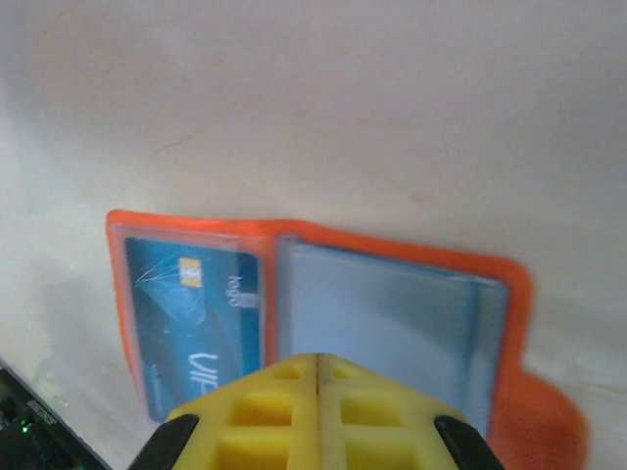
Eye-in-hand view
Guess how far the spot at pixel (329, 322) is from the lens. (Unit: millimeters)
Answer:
approx. 123 mm
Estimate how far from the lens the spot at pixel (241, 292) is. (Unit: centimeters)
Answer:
approx. 13.2 cm
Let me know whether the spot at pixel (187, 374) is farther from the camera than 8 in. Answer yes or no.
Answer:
no
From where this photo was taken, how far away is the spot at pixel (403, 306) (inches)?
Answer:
approx. 4.3 in
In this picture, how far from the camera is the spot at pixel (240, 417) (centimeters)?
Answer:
approx. 7.2 cm
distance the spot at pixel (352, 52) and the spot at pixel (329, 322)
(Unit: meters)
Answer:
approx. 0.080 m
